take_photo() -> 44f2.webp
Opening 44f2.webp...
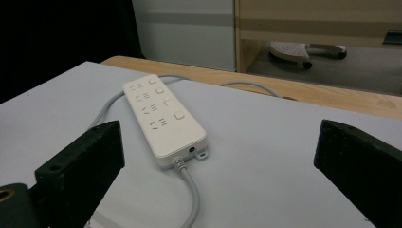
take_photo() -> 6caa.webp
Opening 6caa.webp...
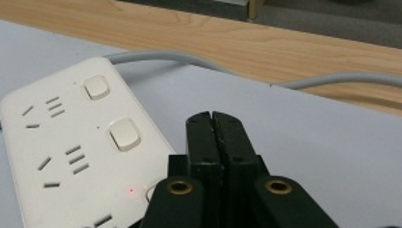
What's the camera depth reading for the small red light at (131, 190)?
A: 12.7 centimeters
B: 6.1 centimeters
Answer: A
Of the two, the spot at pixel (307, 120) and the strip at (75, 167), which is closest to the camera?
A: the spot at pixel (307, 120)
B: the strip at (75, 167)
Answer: B
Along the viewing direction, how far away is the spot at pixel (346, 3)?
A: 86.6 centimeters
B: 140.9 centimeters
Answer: B
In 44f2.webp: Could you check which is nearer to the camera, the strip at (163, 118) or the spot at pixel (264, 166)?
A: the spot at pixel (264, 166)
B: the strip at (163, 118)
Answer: A
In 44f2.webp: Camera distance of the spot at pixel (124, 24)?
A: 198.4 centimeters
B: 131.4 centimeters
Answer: B
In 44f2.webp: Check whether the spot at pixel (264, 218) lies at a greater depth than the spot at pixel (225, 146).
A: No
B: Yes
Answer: A
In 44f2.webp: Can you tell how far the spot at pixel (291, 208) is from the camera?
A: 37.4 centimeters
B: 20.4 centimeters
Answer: B
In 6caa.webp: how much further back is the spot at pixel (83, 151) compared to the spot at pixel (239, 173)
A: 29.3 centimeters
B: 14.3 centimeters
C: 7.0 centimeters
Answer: C
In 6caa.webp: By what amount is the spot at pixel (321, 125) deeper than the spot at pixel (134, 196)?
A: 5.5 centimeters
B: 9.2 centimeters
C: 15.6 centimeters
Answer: A
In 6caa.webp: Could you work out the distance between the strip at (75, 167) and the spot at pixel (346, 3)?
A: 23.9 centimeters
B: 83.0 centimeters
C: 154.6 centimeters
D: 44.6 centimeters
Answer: C
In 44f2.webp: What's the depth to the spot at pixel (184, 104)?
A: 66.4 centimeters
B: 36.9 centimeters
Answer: B
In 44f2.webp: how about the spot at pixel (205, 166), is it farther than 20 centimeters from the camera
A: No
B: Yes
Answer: B
